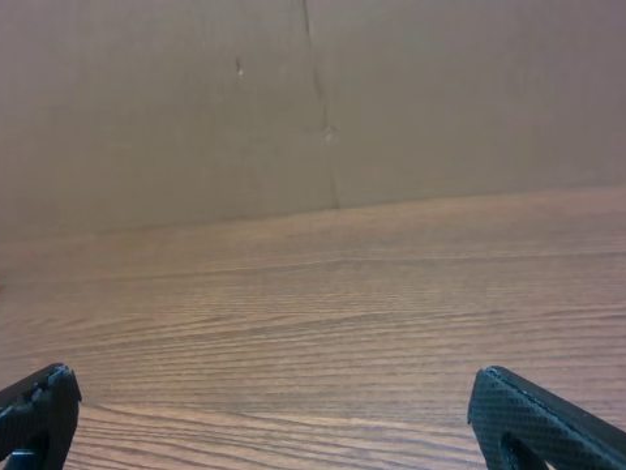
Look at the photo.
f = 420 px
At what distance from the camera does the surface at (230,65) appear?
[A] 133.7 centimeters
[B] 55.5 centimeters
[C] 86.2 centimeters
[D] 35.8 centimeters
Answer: B
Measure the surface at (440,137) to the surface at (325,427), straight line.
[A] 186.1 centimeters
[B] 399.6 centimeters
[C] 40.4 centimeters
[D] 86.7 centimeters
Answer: C
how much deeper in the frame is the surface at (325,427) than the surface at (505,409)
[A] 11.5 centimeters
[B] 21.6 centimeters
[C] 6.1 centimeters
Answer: B
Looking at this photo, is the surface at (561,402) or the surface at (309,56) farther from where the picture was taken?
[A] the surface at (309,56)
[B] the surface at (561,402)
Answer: A
